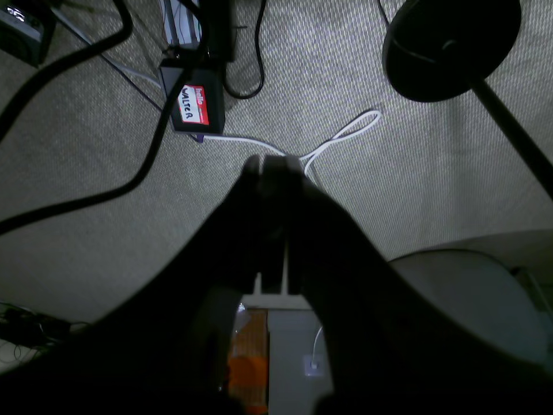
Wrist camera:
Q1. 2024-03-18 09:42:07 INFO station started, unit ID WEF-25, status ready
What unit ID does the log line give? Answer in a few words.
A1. Unit ID WEF-25

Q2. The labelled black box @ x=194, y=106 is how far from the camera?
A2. The camera's distance to the labelled black box @ x=194, y=106 comes out to 58.9cm.

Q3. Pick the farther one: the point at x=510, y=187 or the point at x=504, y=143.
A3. Of the two, the point at x=510, y=187 and the point at x=504, y=143, the farther is the point at x=510, y=187.

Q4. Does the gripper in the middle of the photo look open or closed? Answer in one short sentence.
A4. The gripper looks closed, with its dark fingers meeting near the middle.

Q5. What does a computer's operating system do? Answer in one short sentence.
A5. It manages the computer's hardware and lets other programs run.

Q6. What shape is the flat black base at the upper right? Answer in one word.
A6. Round

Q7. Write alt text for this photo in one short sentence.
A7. A dark gripper above a grey fabric-like surface with cables and small dark devices on it.

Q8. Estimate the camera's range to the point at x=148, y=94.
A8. The point at x=148, y=94 appears at a camera distance of 65.4cm.

